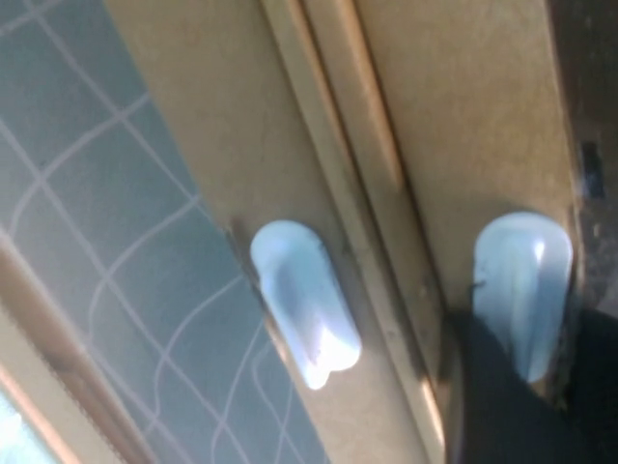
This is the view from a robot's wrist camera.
Q: distance between the point at <361, 440> and the shoe box at <454, 107> (inches)?
3.2 inches
Q: distance between the point at <395, 448> and the point at <544, 94> (inches)?
3.4 inches
Q: distance between the point at <389, 242> and the point at <175, 87> (inches)?
1.8 inches
Q: distance between the point at <543, 127> and the point at <309, 154> (inches)?
1.4 inches
